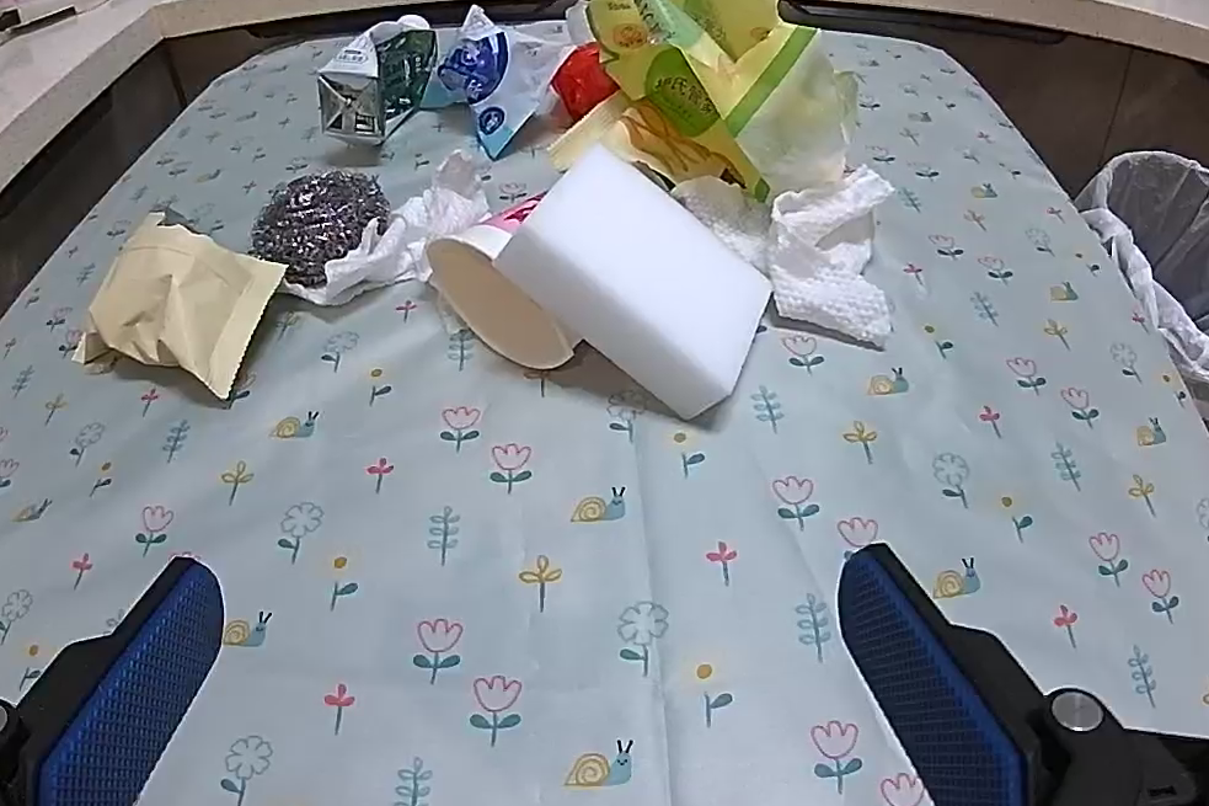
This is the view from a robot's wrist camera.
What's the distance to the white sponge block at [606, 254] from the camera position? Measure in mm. 277 mm
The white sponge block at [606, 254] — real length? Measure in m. 0.098 m
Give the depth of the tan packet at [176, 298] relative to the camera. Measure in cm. 32.2 cm
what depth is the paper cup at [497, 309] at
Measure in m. 0.324 m
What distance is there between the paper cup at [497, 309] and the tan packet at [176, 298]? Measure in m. 0.148 m
